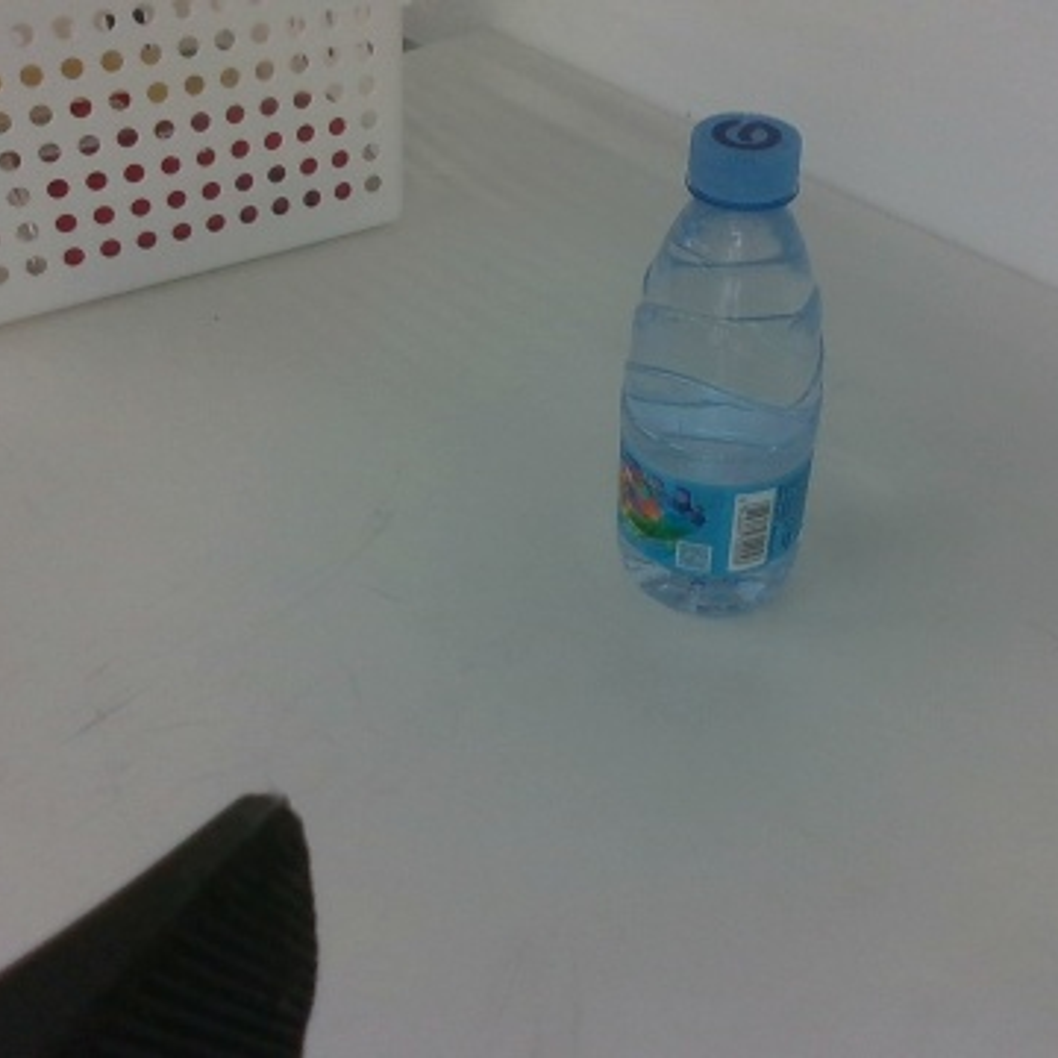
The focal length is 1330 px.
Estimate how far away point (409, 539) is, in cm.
48.8
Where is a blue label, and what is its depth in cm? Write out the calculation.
Location: (712, 530)
Edges: (617, 507), (801, 522)
Size in pixels = √((801 − 617)² + (522 − 507)²) = 185 px
Physical size ≈ 6.1 cm
Depth = focal length × physical size ÷ size in pixels = 1330 × 6.1 ÷ 185 = 43.9 cm
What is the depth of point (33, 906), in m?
0.369
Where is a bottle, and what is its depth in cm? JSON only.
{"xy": [724, 362], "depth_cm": 38.6}
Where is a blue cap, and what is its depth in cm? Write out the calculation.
Location: (745, 145)
Edges: (689, 160), (797, 160)
Size in pixels = 797 − 689 = 108 px
Physical size ≈ 3.0 cm
Depth = focal length × physical size ÷ size in pixels = 1330 × 3.0 ÷ 108 = 36.9 cm
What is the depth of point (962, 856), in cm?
38.8
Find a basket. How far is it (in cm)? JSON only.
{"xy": [60, 151], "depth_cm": 53.7}
